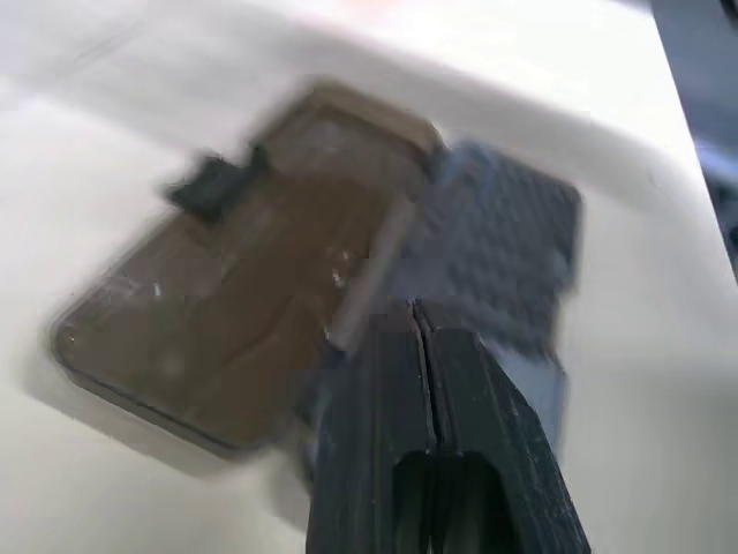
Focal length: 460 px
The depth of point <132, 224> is 19.1 cm.
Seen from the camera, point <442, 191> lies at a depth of 23.4 cm.
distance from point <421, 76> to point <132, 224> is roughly 22.7 cm
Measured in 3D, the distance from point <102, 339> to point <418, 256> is 12.6 cm.
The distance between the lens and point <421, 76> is 32.4 cm.
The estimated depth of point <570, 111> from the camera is 34.5 cm.
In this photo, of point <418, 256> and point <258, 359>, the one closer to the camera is point <258, 359>.
